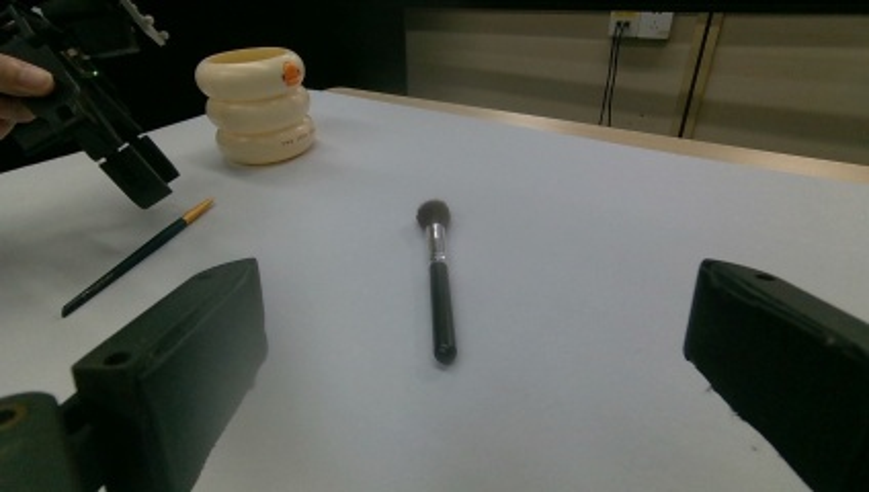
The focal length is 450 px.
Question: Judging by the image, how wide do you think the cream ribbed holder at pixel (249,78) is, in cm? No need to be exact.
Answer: about 10 cm

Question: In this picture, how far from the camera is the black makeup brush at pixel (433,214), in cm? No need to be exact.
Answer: about 32 cm

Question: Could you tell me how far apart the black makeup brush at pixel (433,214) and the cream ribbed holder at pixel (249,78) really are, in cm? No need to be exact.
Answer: about 22 cm

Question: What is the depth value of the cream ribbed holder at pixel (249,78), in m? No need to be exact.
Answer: about 0.40 m

